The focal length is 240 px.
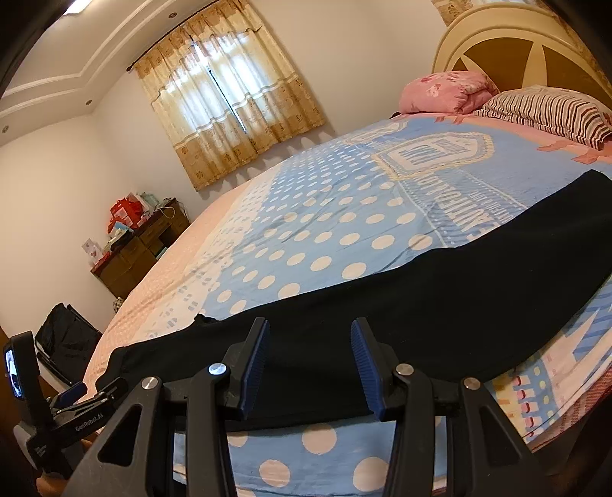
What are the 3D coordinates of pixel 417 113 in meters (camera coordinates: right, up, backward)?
(0.583, 0.796, -0.970)

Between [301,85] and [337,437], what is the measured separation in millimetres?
2400

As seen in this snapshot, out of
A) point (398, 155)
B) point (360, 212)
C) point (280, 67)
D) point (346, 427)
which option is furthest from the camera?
point (280, 67)

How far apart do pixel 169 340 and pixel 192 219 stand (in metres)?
2.587

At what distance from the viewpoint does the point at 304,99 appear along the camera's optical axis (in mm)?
1822

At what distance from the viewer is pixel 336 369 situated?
0.616 ft

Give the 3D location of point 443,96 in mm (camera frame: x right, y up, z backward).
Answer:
(615, 757, -738)

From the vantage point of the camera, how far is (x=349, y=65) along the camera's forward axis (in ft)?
5.299

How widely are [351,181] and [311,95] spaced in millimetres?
1895

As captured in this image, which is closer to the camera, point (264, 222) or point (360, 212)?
point (360, 212)

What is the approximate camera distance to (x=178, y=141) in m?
1.995

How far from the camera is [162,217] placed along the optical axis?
211.7 centimetres

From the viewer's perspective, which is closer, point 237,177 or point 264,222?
point 264,222

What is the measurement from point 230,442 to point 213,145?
248.9 cm

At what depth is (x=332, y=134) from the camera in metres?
2.057

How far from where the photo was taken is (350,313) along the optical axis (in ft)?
0.749

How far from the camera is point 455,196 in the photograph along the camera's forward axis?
29.9 cm

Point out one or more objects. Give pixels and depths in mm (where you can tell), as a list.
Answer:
- pants (439, 306): 184 mm
- headboard (508, 34)
- pink pillow (447, 91): 717 mm
- striped pillow (547, 111)
